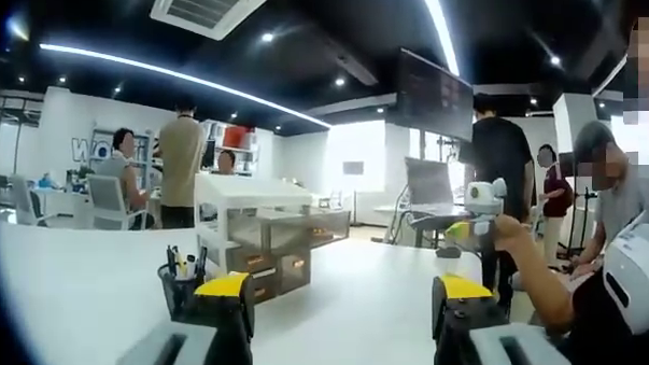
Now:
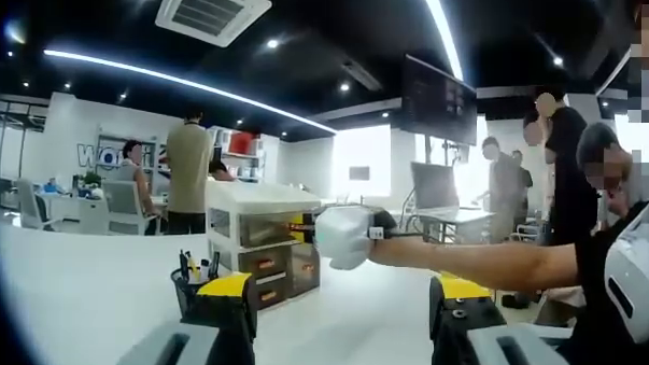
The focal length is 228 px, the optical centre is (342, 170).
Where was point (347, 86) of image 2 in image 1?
[342, 81]
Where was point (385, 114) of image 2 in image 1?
[380, 110]
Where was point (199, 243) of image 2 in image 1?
[188, 238]
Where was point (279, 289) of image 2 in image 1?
[268, 285]
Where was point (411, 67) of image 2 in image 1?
[407, 62]
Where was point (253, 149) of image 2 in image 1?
[247, 143]
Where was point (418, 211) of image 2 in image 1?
[411, 207]
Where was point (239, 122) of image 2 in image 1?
[233, 115]
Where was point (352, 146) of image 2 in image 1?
[346, 141]
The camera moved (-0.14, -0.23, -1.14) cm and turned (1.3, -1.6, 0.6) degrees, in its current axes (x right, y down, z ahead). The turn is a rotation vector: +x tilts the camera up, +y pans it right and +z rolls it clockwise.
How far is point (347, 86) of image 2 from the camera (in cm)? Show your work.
In image 1: (342, 81)
Lens distortion: small
With the camera's turn undone = (342, 81) rotated by (-1.3, 1.6, -0.6) degrees = (347, 87)
Parallax in y = 87 - 86 = 1 px, too small to triangulate
Depth ≈ 394.7 cm
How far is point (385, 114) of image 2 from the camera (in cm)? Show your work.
In image 1: (380, 110)
Lens distortion: small
With the camera's turn undone = (380, 110) rotated by (-1.3, 1.6, -0.6) degrees = (386, 115)
Parallax in x = 386 - 385 = 1 px, too small to triangulate
Depth ≈ 496.7 cm
